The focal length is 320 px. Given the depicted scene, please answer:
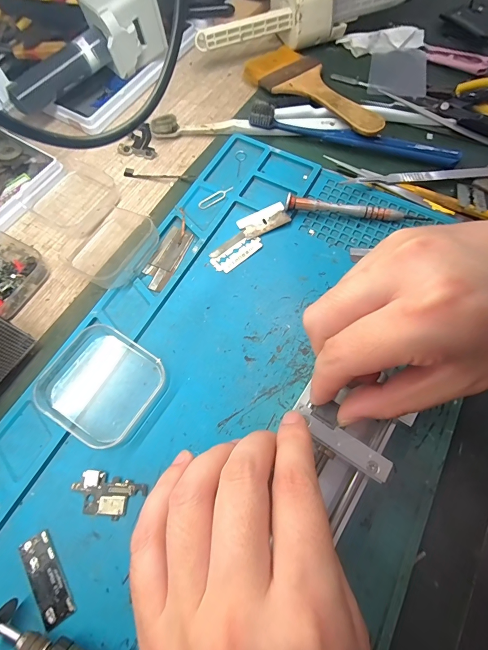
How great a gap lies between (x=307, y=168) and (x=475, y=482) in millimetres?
261

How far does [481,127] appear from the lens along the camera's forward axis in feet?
0.945

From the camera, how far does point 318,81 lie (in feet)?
1.013

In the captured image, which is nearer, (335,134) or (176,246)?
(176,246)

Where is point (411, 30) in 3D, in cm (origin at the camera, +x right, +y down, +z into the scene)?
(17.8, -31.4, 34.2)

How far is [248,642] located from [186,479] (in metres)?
0.054

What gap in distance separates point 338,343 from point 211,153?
23.8 cm

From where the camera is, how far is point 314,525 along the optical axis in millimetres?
115

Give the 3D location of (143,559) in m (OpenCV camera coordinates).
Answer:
(-0.039, 0.091, 0.125)

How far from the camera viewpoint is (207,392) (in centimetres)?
21.2

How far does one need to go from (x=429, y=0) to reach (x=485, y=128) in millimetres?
190

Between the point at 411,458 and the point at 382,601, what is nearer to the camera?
the point at 382,601

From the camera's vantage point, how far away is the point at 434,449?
0.643 ft

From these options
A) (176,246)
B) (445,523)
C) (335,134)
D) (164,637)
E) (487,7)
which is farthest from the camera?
(487,7)

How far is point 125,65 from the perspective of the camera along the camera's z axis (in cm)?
29.2

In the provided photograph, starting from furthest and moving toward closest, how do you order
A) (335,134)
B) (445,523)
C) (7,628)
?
(335,134) → (445,523) → (7,628)

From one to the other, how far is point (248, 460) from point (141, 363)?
112 mm

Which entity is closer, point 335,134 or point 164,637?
point 164,637

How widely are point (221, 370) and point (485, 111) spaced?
0.339 metres

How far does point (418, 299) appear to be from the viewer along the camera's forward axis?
11.5cm

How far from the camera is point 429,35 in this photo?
349 millimetres

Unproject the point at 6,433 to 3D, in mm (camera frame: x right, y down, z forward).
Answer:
(-147, 67, 199)

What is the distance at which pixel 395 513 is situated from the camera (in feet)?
0.605
